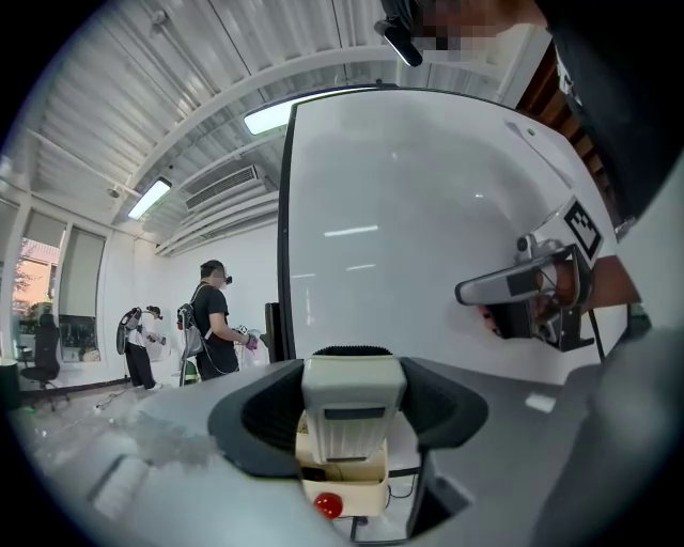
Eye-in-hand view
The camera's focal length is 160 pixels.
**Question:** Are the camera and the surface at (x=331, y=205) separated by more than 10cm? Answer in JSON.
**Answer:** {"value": true}

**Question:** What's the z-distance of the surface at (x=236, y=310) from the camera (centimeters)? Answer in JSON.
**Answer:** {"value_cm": 183.4}

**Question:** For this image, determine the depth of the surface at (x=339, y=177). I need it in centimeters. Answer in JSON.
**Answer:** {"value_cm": 26.4}

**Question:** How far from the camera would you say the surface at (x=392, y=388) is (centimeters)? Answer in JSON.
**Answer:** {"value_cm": 8.1}

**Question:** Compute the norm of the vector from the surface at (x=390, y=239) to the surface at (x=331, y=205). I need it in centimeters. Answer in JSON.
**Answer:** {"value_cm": 11.3}

